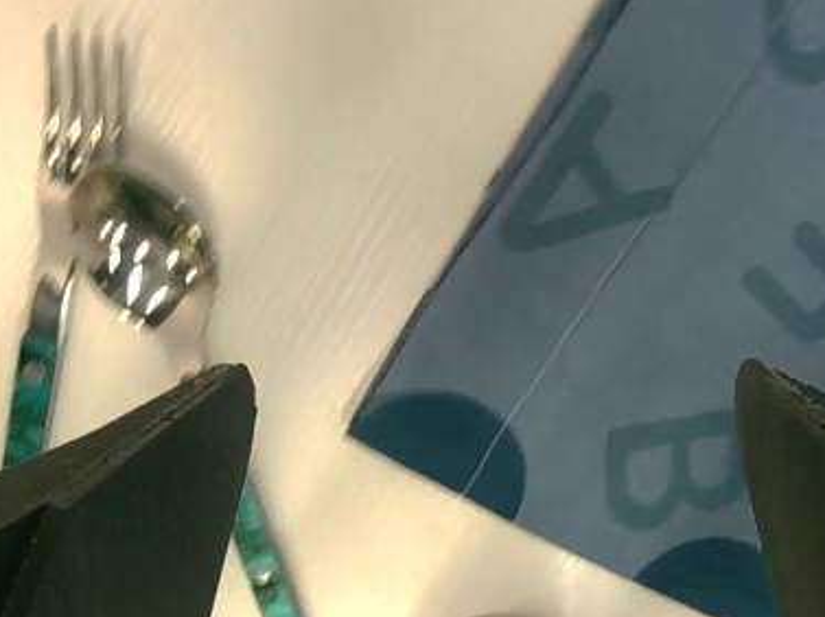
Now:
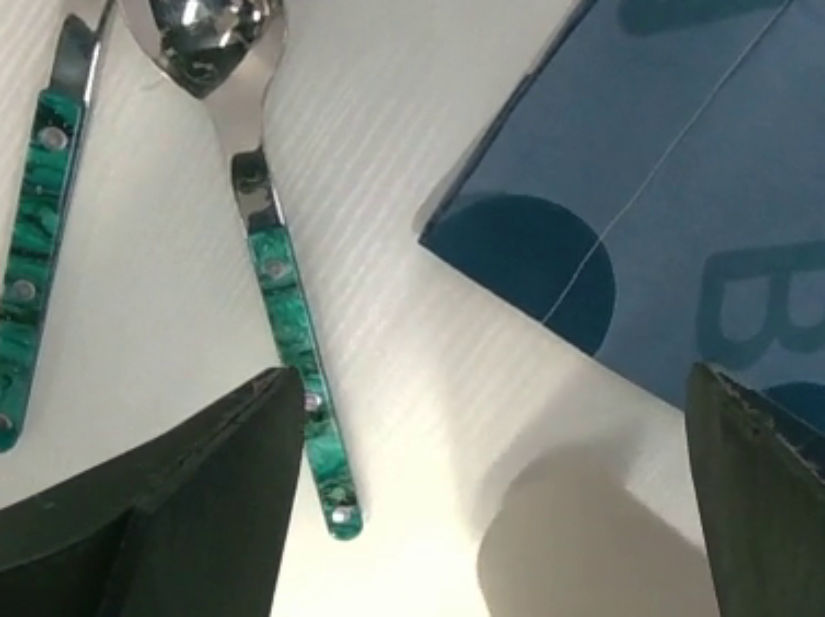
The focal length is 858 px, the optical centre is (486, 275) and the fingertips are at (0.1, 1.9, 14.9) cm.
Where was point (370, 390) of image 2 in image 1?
[314, 562]
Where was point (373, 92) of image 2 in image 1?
[292, 321]
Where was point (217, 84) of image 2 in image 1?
[161, 327]
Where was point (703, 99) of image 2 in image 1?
[586, 299]
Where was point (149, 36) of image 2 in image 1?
[102, 297]
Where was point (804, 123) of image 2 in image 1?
[681, 313]
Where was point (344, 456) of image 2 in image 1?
out of view
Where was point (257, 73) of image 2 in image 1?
[195, 313]
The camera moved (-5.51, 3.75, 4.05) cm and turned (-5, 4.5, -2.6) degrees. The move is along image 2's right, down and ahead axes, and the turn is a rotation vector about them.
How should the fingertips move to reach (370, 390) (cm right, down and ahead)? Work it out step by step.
Match in image 1: (314, 562)
Lens distortion: small
Without the rotation = (314, 562) rotated by (5, -4.5, 2.6) degrees = (237, 476)
Parallax in x = 237 − 370 = -133 px
Pixels from centre = 237 − 486 = -249 px
Depth = (focal length × move right − pixels from centre × move ahead) / parallax = (858 × (-5.51) − (-249) × 4.05) / (-133) = (-4727.58 − (-1008.45)) / (-133) = -3719.13 / (-133) = 28.0 cm
Right of the camera = (x − centre x) × depth / focal length = (370 − 486) × 28.0 / 858 = -3.8 cm
Down from the camera = (y − centre y) × depth / focal length = (390 − 275) × 28.0 / 858 = 3.8 cm
From the fingertips = (right, down, depth) − fingertips = (-3.8, 3.8, 28.0) − (0.1, 1.9, 14.9) = (-3.9, 1.9, 13.1) cm
Is that point where the fingertips would close? no
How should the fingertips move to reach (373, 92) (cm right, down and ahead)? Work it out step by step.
Match in image 1: (292, 321)
Lens distortion: small
Without the rotation = (292, 321) rotated by (5, -4.5, 2.6) degrees = (220, 236)
Parallax in x = 220 − 373 = -153 px
Pixels from centre = 220 − 486 = -266 px
Depth = (focal length × move right − pixels from centre × move ahead) / parallax = (858 × (-5.51) − (-266) × 4.05) / (-153) = (-4727.58 − (-1077.3)) / (-153) = -3650.28 / (-153) = 23.9 cm
Right of the camera = (x − centre x) × depth / focal length = (373 − 486) × 23.9 / 858 = -3.1 cm
Down from the camera = (y − centre y) × depth / focal length = (92 − 275) × 23.9 / 858 = -5.1 cm
From the fingertips = (right, down, depth) − fingertips = (-3.1, -5.1, 23.9) − (0.1, 1.9, 14.9) = (-3.2, -7.0, 9.0) cm
Is that point where the fingertips would close? no
